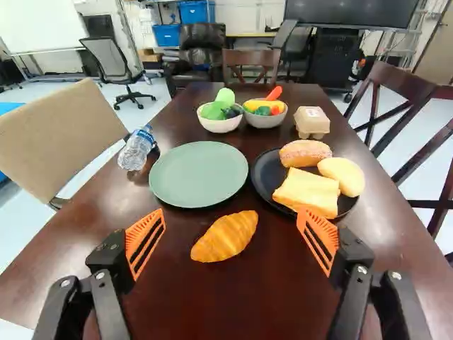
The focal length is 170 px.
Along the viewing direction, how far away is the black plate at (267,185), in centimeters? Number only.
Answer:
41.1
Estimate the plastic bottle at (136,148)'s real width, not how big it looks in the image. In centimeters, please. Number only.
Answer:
6.4
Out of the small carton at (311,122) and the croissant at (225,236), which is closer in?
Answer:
croissant
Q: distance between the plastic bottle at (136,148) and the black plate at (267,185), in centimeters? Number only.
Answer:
35.8
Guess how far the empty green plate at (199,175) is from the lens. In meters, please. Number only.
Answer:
0.448
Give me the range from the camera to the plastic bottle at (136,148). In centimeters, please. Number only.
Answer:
45.4
